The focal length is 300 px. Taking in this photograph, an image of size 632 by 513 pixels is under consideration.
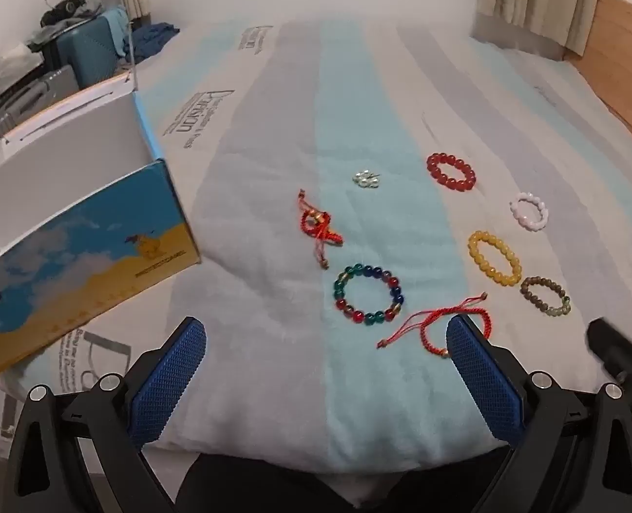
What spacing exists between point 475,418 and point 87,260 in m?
0.34

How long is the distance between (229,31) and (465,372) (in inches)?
48.98

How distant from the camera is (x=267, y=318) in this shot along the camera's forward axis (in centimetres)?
25.4

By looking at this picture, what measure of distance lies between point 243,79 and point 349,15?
734mm

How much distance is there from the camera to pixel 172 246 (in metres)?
0.25

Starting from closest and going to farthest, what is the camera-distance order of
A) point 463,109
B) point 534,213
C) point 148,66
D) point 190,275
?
1. point 190,275
2. point 534,213
3. point 463,109
4. point 148,66

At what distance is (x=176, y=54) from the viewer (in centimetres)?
79.1

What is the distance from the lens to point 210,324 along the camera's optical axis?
0.25 m

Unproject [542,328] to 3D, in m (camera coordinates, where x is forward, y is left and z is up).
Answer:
(0.236, -0.230, -0.078)

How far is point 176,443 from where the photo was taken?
19.7 centimetres

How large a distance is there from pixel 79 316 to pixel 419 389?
0.32m

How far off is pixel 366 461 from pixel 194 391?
0.497 feet

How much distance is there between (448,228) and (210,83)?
63.5 cm

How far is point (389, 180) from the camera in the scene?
363 millimetres

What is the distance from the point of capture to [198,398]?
0.21 meters

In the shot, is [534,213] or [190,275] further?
[534,213]

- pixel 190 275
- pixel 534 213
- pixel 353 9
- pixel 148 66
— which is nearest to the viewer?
pixel 190 275

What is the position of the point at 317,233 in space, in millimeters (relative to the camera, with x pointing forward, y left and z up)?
(300, -1, 23)

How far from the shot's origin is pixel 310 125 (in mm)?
451

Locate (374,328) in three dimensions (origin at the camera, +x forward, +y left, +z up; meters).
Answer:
(0.248, -0.050, -0.062)

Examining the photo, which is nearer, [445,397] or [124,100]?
[445,397]

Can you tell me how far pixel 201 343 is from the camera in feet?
0.34

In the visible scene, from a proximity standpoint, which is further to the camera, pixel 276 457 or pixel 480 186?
pixel 480 186
